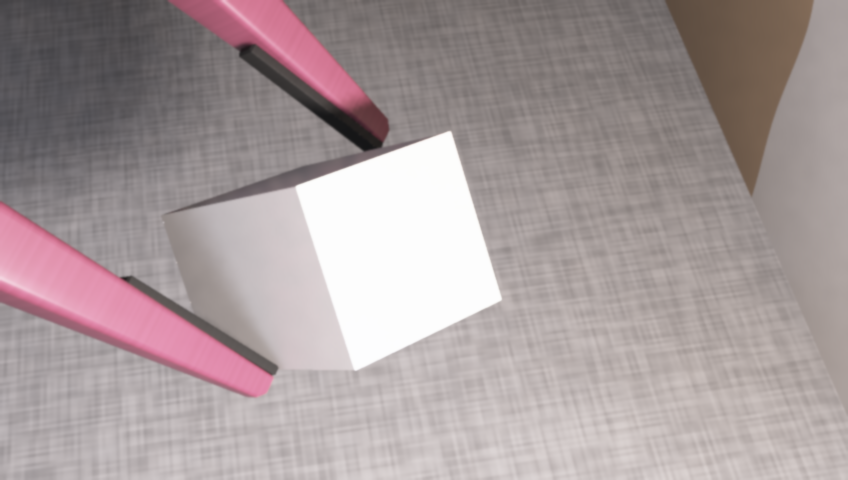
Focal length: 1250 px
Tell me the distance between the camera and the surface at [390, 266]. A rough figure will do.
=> 244 mm.
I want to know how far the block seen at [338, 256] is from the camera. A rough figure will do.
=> 237 mm.
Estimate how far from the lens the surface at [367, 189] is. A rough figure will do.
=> 242 mm.
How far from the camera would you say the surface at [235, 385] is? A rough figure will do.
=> 250 mm.
